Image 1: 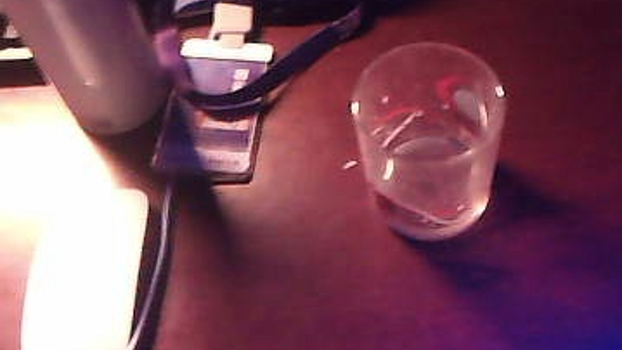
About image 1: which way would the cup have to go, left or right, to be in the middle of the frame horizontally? Left.
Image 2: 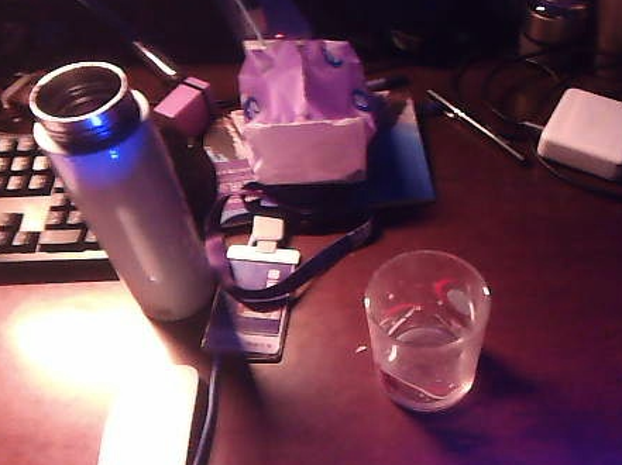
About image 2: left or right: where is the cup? Right.
